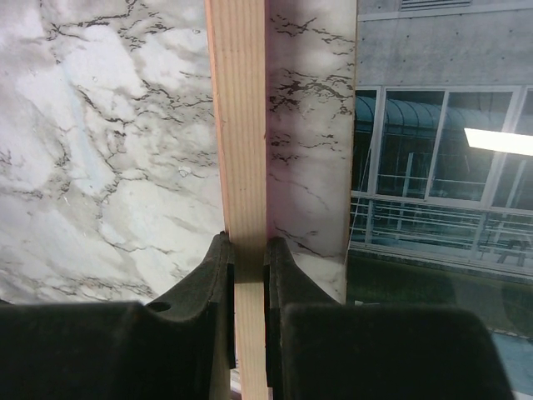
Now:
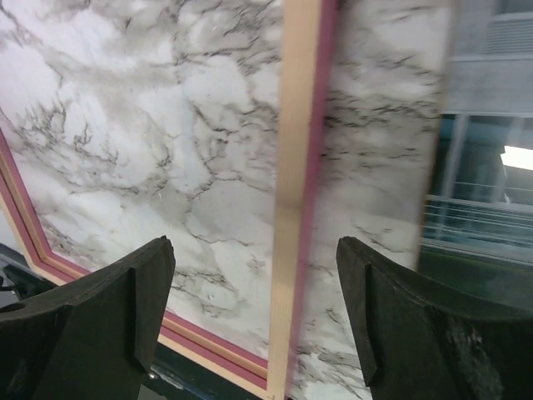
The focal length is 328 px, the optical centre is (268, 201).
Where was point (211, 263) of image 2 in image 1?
[134, 274]
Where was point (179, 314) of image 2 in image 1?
hidden
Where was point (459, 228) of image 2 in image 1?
[390, 229]
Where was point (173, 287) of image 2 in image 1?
[101, 300]
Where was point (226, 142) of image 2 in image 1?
[123, 134]
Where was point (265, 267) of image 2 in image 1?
hidden
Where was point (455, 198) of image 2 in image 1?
[380, 194]
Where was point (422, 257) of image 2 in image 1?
[352, 263]
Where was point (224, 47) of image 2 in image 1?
[99, 15]
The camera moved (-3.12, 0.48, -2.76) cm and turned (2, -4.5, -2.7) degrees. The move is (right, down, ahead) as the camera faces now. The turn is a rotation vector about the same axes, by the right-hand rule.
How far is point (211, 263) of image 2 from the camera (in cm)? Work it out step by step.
In image 1: (134, 274)
Lens distortion: small
Without the rotation = (134, 274) rotated by (-2, 4.5, 2.7) degrees = (159, 278)
Disparity in x = 159 − 211 = -52 px
Pixels from centre = 159 − 268 = -109 px
Depth = (focal length × move right − pixels from centre × move ahead) ÷ disparity = (328 × (-3.12) − (-109) × (-2.76)) ÷ (-52) = (-1023.36 − 300.84) ÷ (-52) = -1324.2 ÷ (-52) = 25.5 cm
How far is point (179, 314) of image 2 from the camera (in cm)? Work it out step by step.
In image 1: hidden, so can't triangulate
Depth ≈ 31.2 cm
